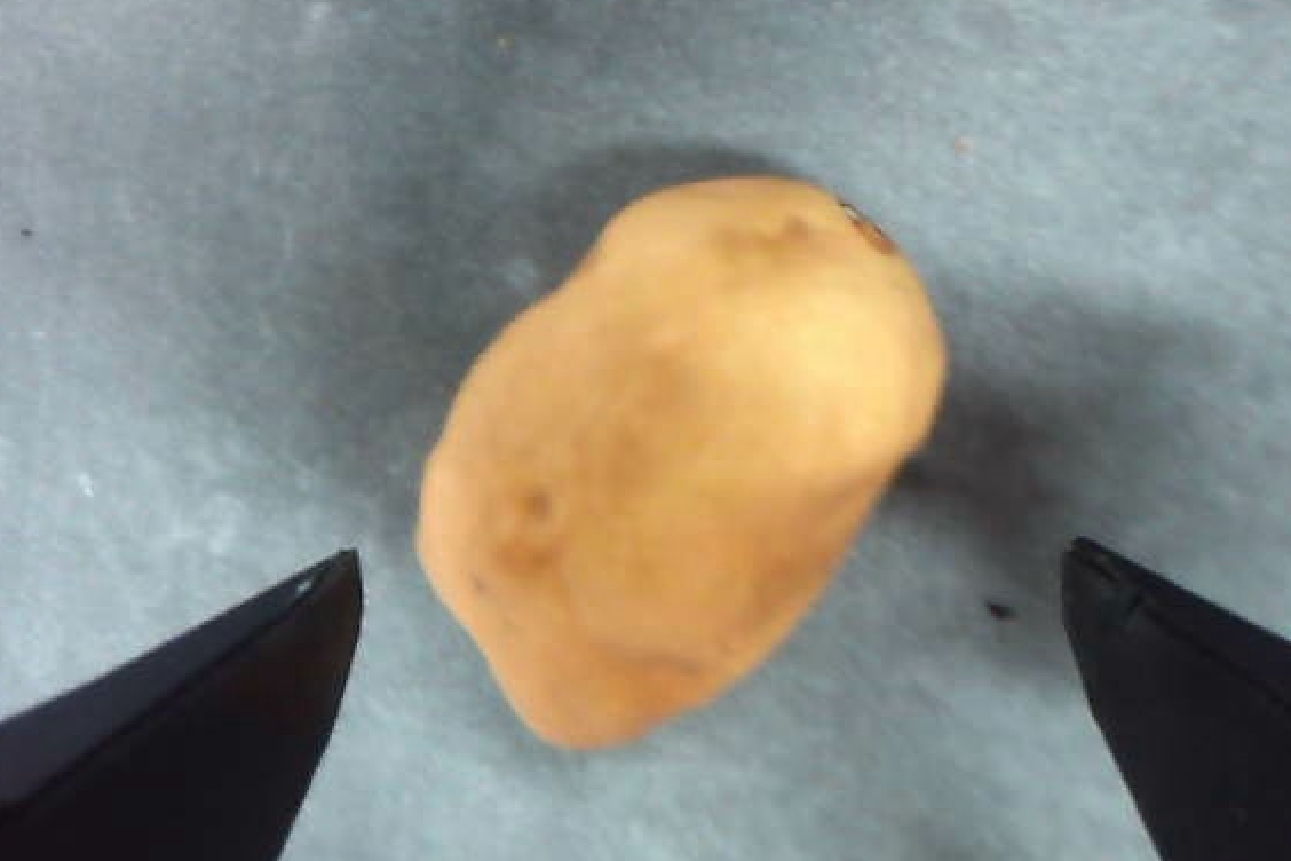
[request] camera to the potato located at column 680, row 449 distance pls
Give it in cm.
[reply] 13.8
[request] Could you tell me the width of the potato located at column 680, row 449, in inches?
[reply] 2.4
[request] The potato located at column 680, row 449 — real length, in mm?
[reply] 87
